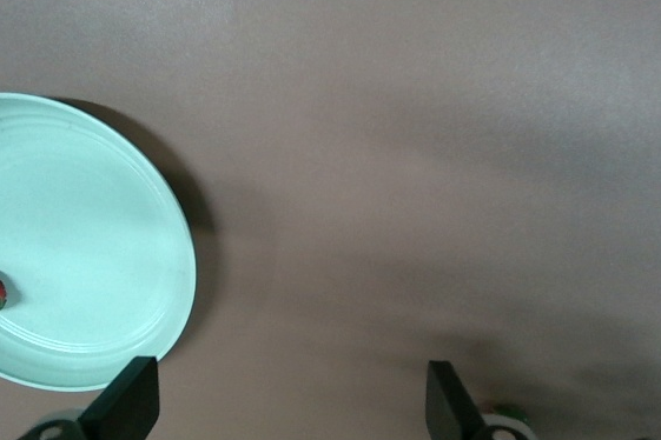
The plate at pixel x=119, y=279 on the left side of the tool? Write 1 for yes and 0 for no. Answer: 1
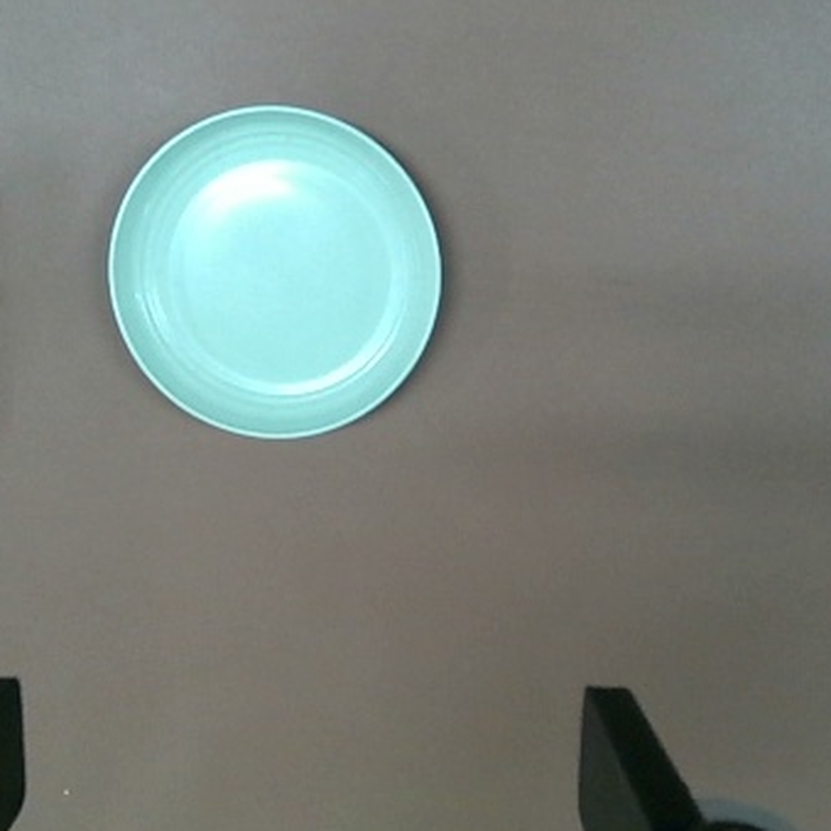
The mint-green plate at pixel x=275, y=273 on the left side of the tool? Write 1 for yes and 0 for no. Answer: 1
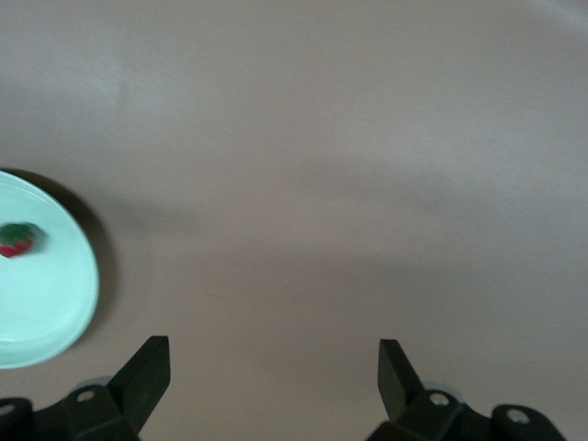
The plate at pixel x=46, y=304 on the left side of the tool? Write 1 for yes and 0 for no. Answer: 1
